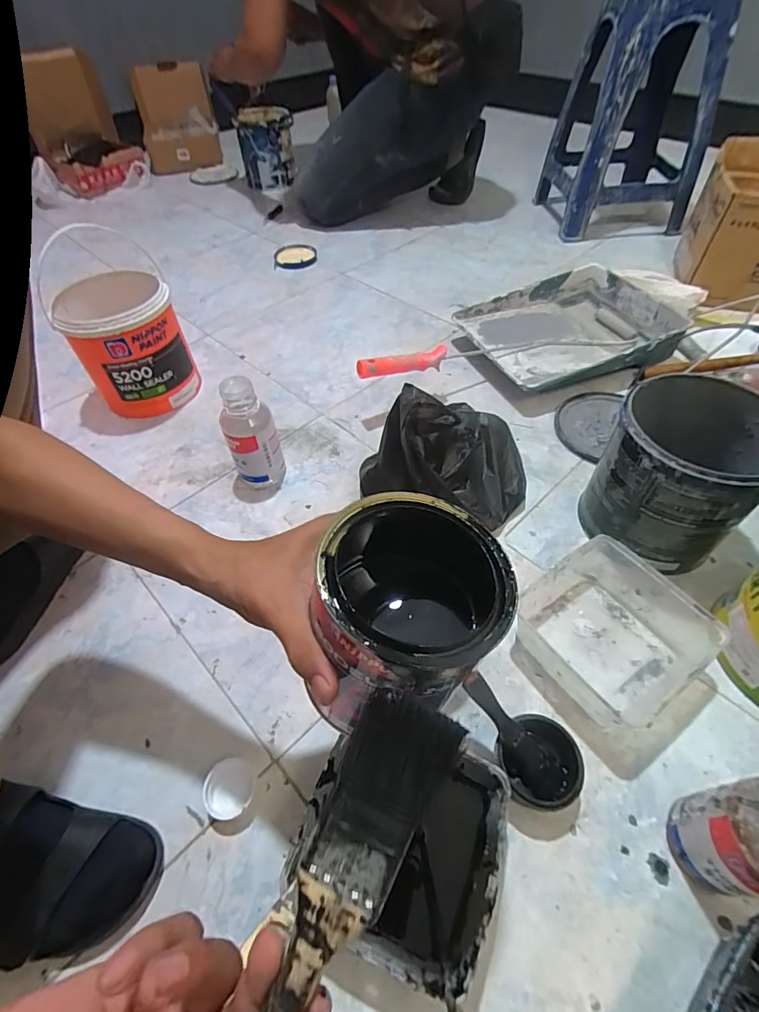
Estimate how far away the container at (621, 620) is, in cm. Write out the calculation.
Edge pixels: (553, 567), (680, 693)
True size ≈ 20.4 cm
Size in pixels = sqrt((680 - 553)^2 + (693 - 567)^2) = 179 px
Focal length ≈ 450 px
Distance = focal length * true size / size in pixels = 450 * 20.4 / 179 = 51.3 cm
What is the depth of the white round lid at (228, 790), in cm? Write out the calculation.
Edge pixels: (228, 758), (228, 822)
True size ≈ 6.4 cm
Size in pixels = 822 - 758 = 64 px
Distance = focal length * true size / size in pixels = 450 * 6.4 / 64 = 45.0 cm
